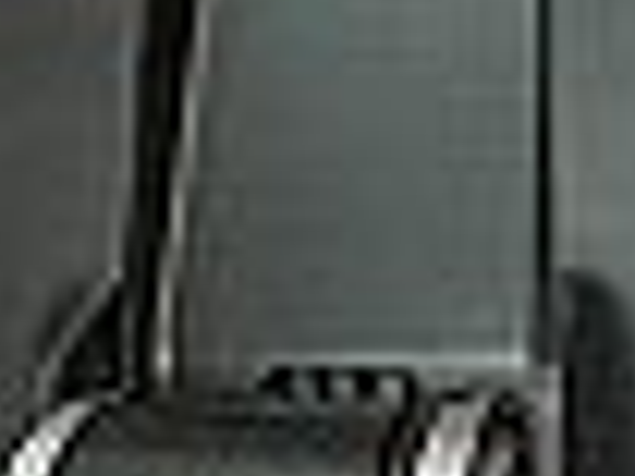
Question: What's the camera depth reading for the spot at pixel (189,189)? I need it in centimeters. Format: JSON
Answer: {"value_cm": 52.2}

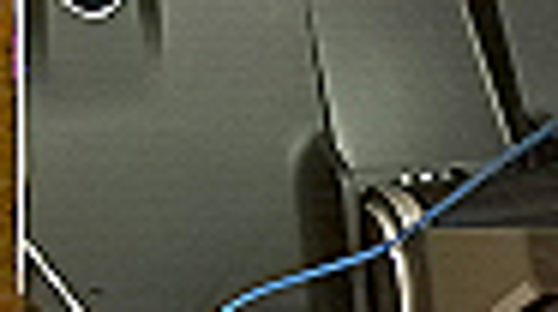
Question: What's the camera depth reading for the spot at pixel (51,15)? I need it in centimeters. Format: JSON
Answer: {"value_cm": 41.6}

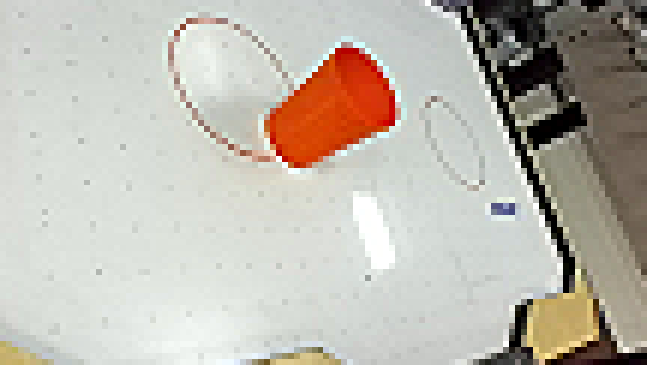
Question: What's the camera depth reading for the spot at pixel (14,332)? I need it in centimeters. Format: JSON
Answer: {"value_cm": 24.8}

